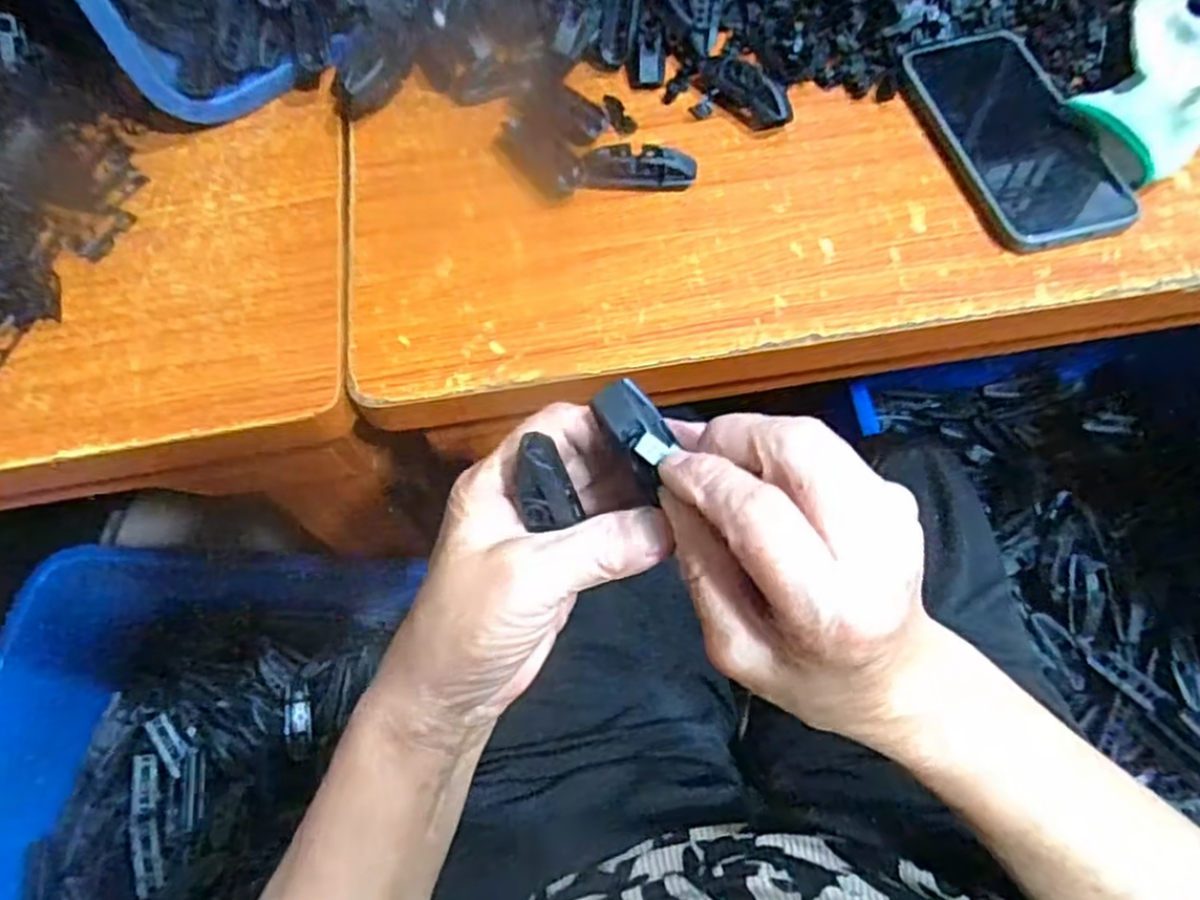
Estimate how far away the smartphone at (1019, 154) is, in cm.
45.1
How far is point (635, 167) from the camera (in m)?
0.446
